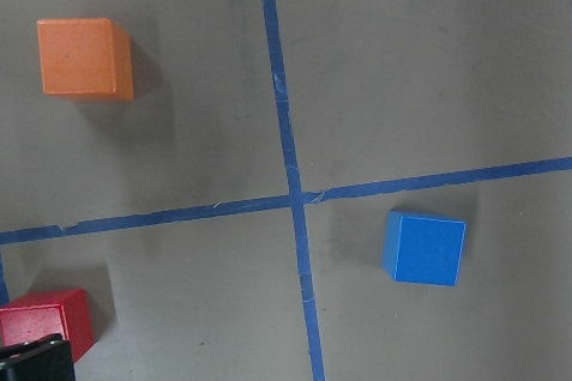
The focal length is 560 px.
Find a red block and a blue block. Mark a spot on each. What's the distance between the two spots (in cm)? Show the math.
Red block: at (36, 315), depth ≈ 40.6 cm
Blue block: at (425, 243), depth ≈ 41.1 cm
Offset across the image ≈ 28.9 cm
Depth offset = 41.1 − 40.6 = 0.5 cm
Distance = √(offset across the image² + depth offset²) = √(28.9² + 0.5²) = 28.9 cm
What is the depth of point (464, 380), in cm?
48.5
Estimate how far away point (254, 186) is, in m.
0.445
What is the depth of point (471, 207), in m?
0.457
